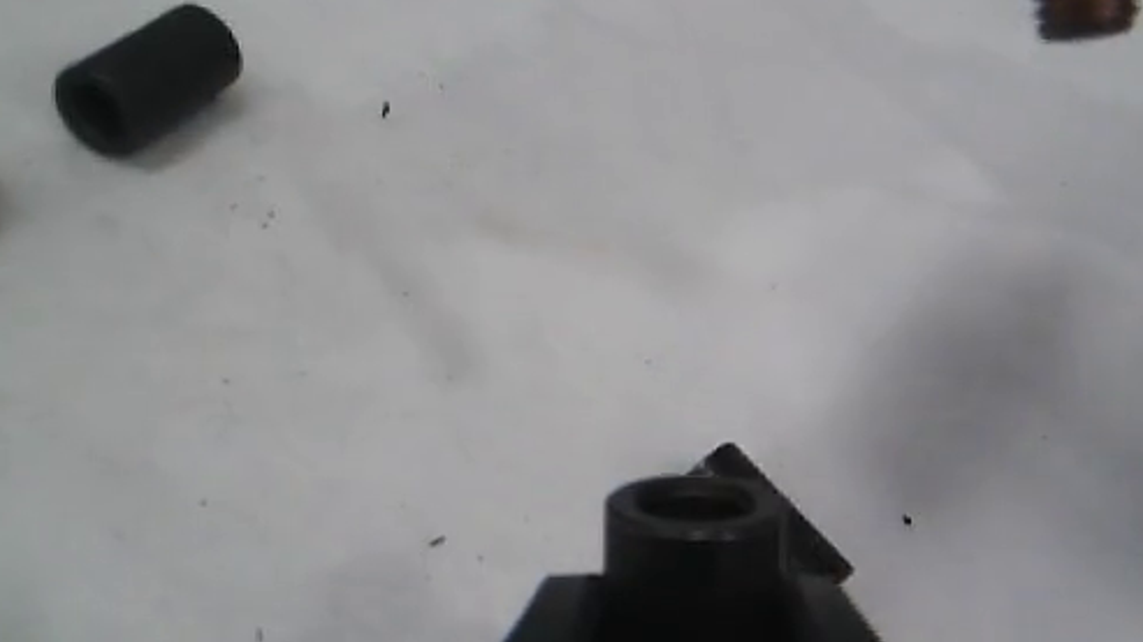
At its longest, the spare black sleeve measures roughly 0.037 meters.
